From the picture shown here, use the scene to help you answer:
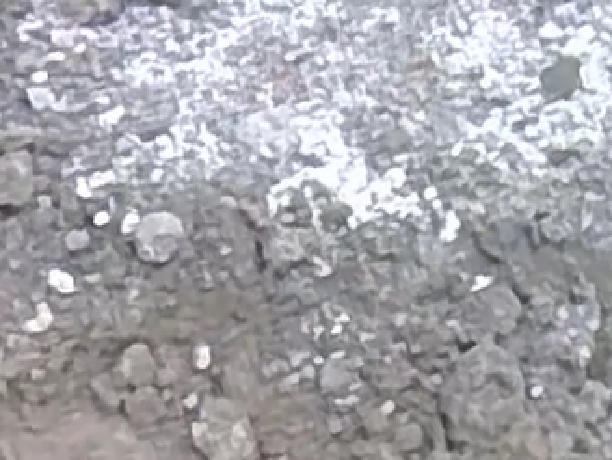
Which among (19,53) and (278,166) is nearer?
(278,166)

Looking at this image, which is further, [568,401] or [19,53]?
[19,53]

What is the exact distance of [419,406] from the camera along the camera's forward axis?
1.16 meters

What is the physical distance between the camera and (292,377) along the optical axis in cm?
118.6

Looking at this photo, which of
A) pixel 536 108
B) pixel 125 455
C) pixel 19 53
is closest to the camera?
pixel 125 455

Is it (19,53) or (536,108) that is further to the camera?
(19,53)

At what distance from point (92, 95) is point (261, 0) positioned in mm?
259

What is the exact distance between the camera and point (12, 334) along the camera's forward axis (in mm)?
1159

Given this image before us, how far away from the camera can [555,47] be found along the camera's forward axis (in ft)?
4.43

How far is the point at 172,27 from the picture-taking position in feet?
4.71

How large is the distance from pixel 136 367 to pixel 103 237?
13.2 centimetres

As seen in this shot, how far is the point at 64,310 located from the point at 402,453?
34.3 cm

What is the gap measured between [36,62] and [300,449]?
54.0cm

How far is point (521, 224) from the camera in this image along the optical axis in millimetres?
1186

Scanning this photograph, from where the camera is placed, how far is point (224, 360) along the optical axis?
46.97 inches

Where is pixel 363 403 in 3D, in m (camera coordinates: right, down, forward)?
(0.053, 0.160, 1.178)

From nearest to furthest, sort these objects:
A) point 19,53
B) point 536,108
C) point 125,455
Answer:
point 125,455
point 536,108
point 19,53

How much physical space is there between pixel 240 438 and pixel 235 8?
1.759 ft

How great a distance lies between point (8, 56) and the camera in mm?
1399

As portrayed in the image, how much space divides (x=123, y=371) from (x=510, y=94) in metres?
0.48

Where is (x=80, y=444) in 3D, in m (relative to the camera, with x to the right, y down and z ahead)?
(-0.206, 0.196, 1.149)

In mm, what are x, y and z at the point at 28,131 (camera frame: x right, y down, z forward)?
(-287, -102, 1289)

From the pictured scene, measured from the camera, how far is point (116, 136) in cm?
126.6
